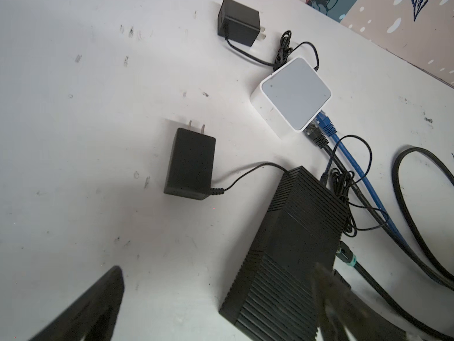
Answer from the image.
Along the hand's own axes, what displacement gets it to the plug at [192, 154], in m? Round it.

left 0.02 m; up 0.02 m; forward 0.08 m

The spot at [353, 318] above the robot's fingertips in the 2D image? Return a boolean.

false

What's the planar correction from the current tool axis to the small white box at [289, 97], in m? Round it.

right 0.09 m; up 0.05 m

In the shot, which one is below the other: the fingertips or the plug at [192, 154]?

the fingertips

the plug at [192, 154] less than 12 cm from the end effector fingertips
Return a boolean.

true

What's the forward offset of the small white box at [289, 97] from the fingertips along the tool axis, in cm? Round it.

17 cm

